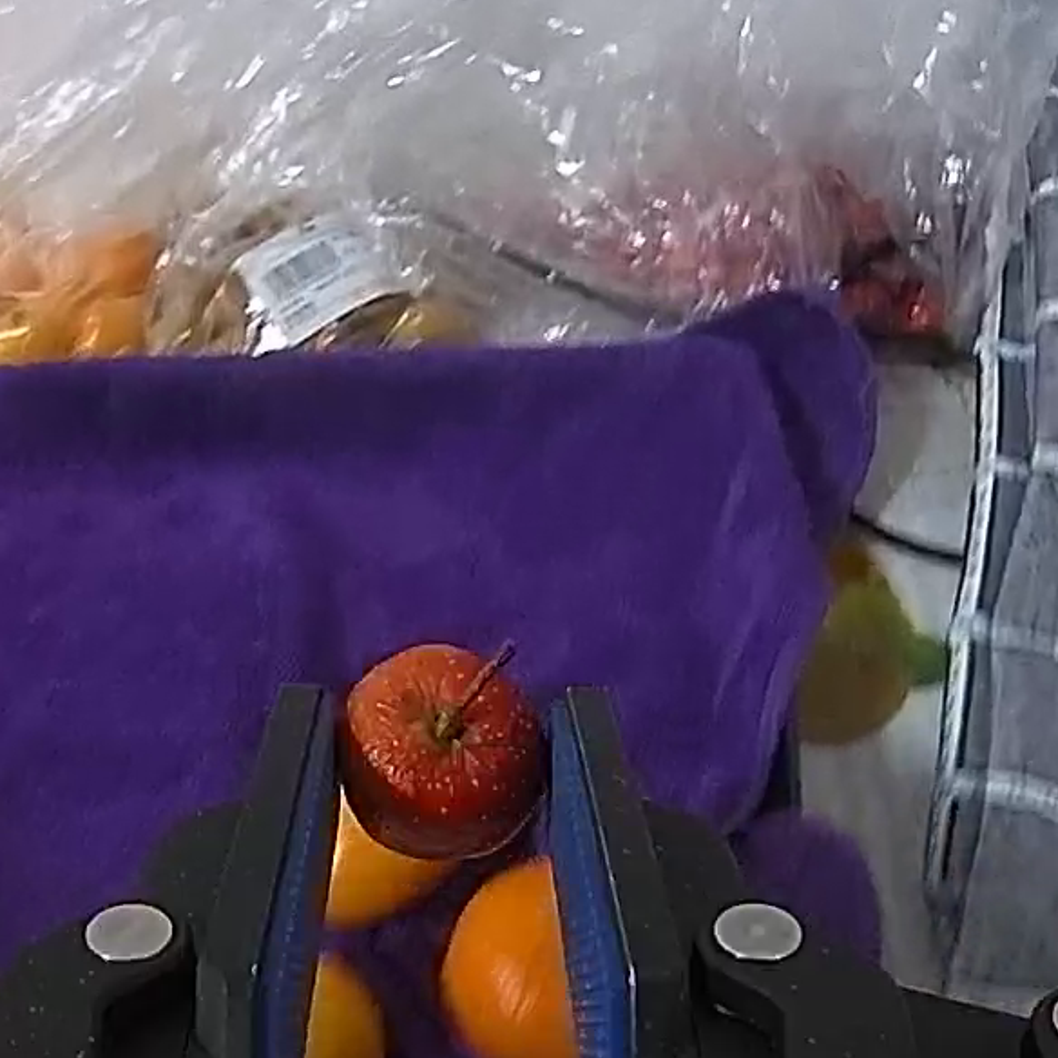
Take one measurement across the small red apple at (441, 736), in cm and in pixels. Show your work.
Physical size ~ 2.5 cm
Opposite edges: (441, 645), (441, 865)
Size in the image = 865 - 645 = 220 px
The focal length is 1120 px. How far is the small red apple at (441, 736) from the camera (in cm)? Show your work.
Distance from the camera = focal length * physical size / size in the image = 1120 * 2.5 / 220 = 12.7 cm
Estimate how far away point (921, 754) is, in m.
0.22
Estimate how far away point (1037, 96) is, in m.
0.26
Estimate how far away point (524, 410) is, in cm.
29.6
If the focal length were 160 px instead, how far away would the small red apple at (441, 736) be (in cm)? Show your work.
Distance from the camera = focal length * physical size / size in the image = 160 * 2.5 / 220 = 1.8 cm
